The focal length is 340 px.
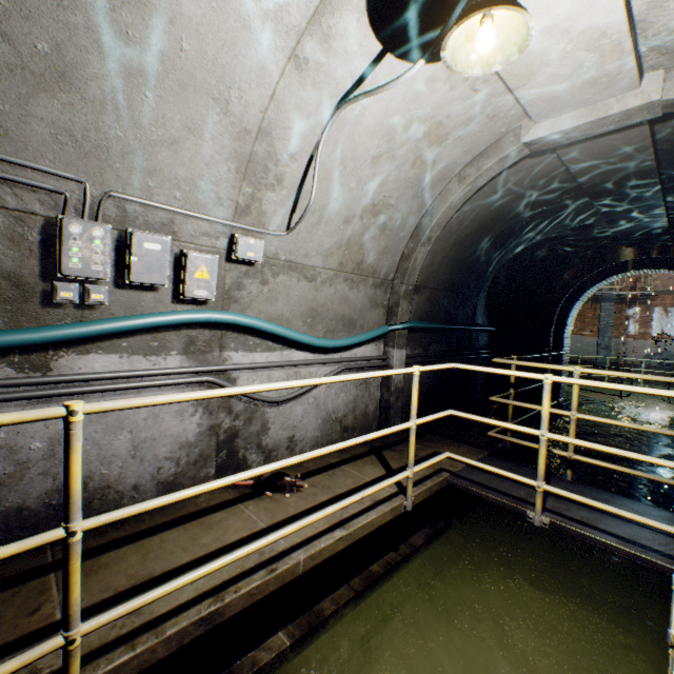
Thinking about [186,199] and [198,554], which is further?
[186,199]

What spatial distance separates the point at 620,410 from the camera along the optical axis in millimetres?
11258

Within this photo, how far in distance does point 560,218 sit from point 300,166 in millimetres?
5421

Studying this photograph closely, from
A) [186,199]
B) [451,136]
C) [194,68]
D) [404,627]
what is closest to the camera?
[194,68]

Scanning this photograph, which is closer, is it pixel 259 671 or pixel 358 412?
pixel 259 671

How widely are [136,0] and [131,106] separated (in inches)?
21.6

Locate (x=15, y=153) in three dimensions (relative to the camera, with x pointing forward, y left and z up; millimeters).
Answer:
(2037, 1945, 1111)

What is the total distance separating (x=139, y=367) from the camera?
2.78 m

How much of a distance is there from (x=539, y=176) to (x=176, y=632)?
19.8 ft

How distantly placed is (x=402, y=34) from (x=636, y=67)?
1929mm

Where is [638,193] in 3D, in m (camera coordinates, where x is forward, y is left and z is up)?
(5.05, -4.53, 2.16)

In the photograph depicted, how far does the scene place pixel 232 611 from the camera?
6.45ft

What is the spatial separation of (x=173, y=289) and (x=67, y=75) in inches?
57.3

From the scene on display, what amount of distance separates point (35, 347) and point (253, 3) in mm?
2655

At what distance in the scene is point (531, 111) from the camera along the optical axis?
3268 mm

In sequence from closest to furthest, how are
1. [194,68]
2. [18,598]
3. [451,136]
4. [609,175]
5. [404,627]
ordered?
[18,598] → [194,68] → [404,627] → [451,136] → [609,175]

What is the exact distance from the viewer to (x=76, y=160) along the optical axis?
2.22 m

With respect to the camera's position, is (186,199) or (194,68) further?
(186,199)

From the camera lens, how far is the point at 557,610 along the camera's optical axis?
3174mm

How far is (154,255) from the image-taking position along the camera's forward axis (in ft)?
8.53

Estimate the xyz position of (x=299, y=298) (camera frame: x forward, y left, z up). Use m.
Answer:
(3.80, 0.42, 0.43)

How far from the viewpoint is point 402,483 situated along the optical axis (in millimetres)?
3453

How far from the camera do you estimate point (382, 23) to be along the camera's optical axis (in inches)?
94.2
